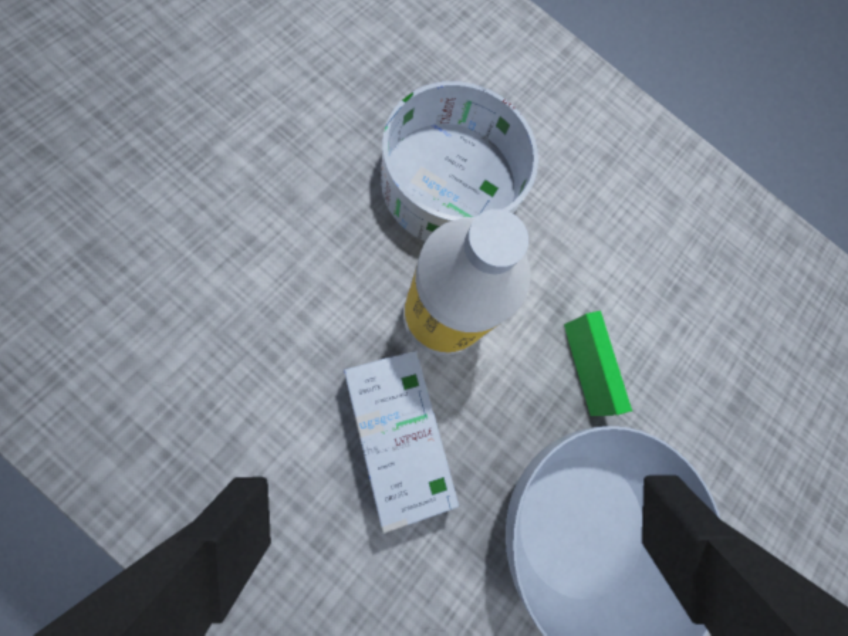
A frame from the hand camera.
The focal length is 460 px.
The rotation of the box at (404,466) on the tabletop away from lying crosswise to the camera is 74 deg.
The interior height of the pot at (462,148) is 2 inches.
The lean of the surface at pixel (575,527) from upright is 90 deg.
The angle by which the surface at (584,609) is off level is 50 deg.
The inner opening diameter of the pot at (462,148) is 5 inches.
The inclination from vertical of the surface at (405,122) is 0 deg.
